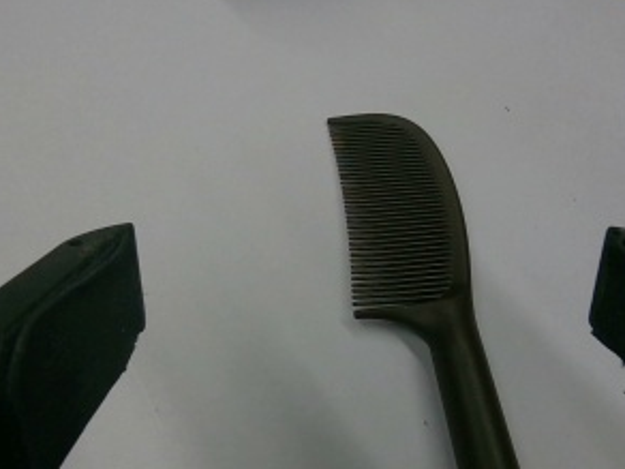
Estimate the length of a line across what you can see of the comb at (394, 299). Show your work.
Real span ≈ 4.6 cm
Edge pixels: (353, 309), (470, 283)
Apparent span = √((470 - 353)² + (309 - 283)²) = 120 px
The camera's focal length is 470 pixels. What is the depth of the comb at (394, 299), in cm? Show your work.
Distance from the camera = focal length · real span / apparent span = 470 · 4.6 / 120 = 18.0 cm
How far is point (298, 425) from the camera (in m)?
0.15
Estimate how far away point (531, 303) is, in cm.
18.8
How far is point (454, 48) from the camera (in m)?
0.27
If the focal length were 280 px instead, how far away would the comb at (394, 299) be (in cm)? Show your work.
Distance from the camera = focal length · real span / apparent span = 280 · 4.6 / 120 = 10.7 cm
